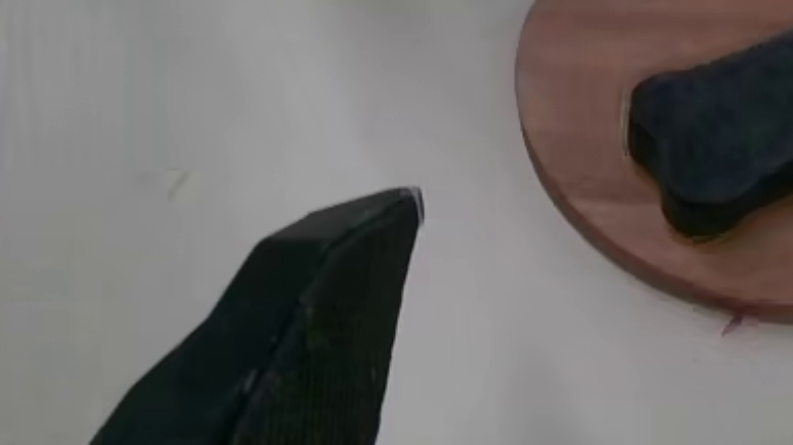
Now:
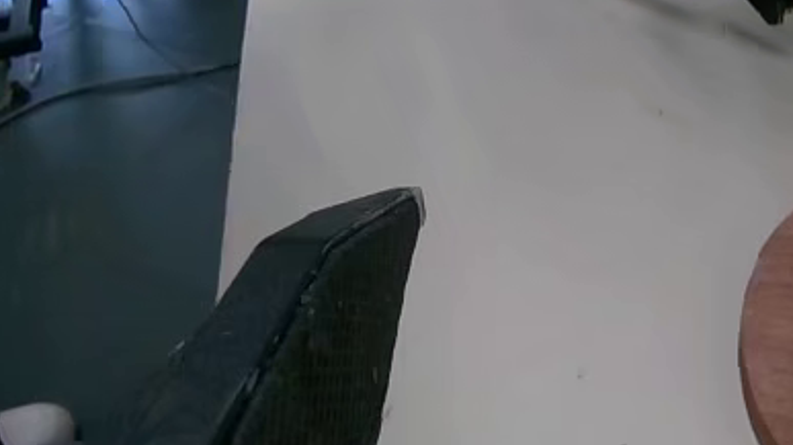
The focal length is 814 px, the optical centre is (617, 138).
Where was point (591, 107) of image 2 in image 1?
out of view
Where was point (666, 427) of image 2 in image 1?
[440, 153]
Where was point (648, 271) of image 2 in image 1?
[433, 13]
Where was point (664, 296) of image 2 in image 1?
[448, 35]
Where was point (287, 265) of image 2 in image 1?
on the gripper
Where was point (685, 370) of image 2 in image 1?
[462, 101]
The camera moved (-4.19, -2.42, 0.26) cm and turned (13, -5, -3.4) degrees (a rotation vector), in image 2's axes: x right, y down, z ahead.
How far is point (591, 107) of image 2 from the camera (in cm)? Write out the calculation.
Same point in image 1: out of view, so can't triangulate
Depth ≈ 30.4 cm
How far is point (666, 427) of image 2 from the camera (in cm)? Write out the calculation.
Same point in image 1: (440, 153)
Lens distortion: small
With the camera's turn undone = (440, 153) rotated by (-13, 5, 3.4) degrees = (503, 331)
Shift in x = 503 - 666 = -163 px
Pixels from centre = 503 - 617 = -114 px
Depth = (focal length · move right - pixels from centre · move ahead) / shift = (814 · (-4.19) - (-114) · 0.26) / (-163) = (-3410.66 - (-29.64)) / (-163) = -3381.02 / (-163) = 20.7 cm
